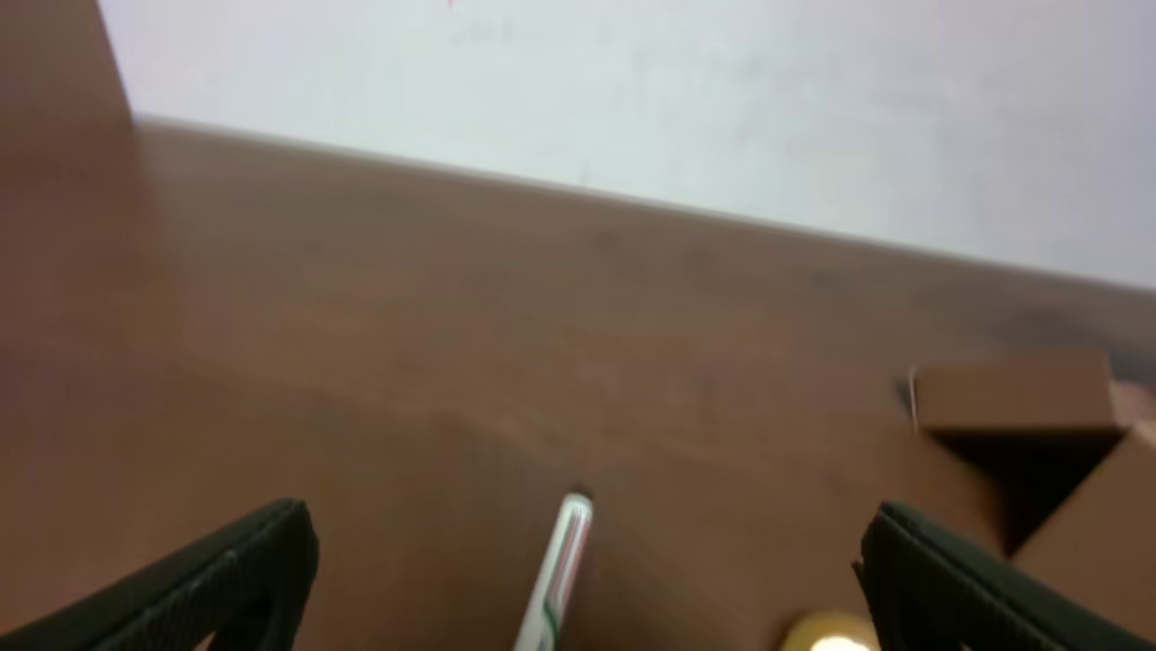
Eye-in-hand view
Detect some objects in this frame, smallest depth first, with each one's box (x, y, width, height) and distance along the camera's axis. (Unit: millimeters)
white pen: [515, 494, 77, 157]; 228 mm
brown cardboard box: [910, 349, 246, 291]; 293 mm

